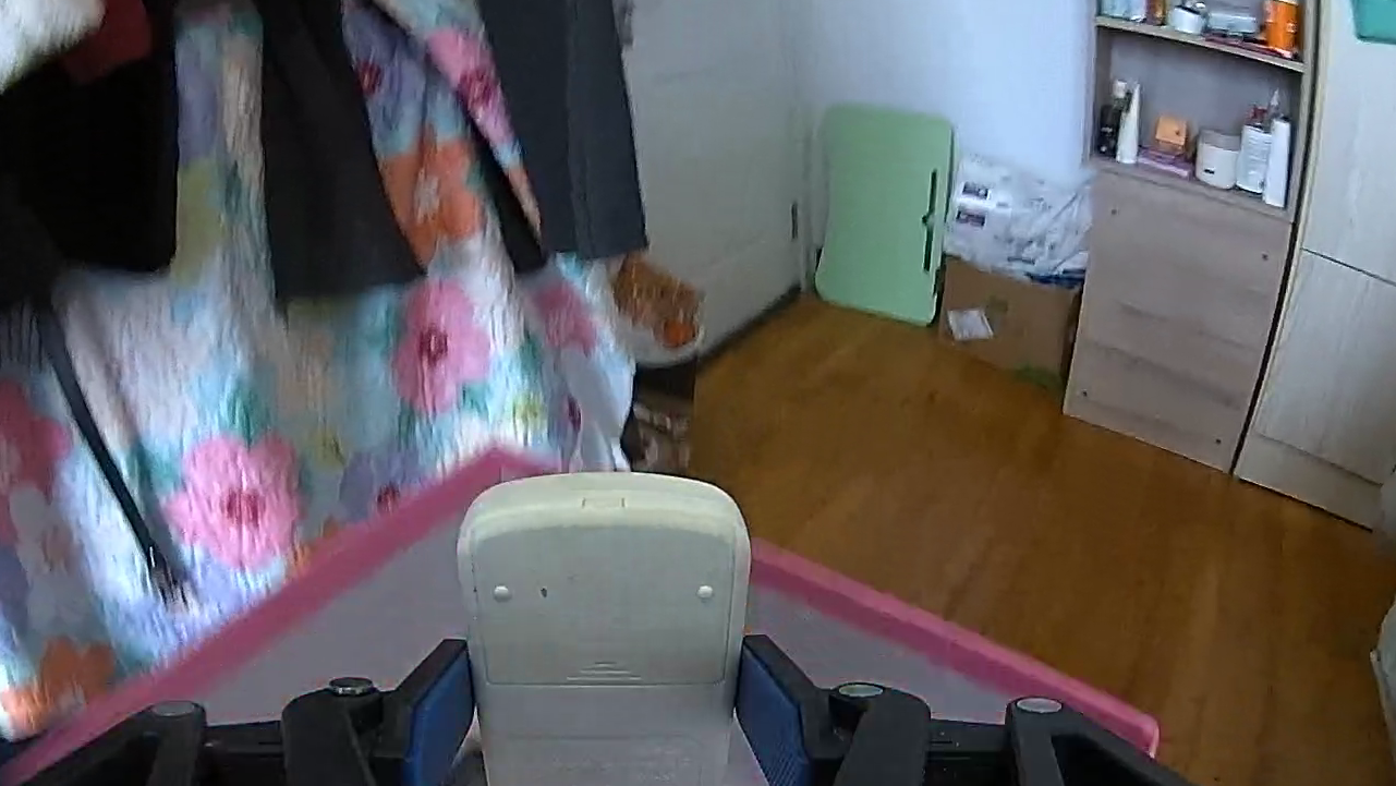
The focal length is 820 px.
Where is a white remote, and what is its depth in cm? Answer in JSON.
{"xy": [603, 591], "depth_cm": 12.4}
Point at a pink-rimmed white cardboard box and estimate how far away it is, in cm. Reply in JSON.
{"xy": [379, 595], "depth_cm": 23.0}
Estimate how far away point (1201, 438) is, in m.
1.43
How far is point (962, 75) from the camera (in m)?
1.70
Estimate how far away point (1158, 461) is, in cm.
149.2
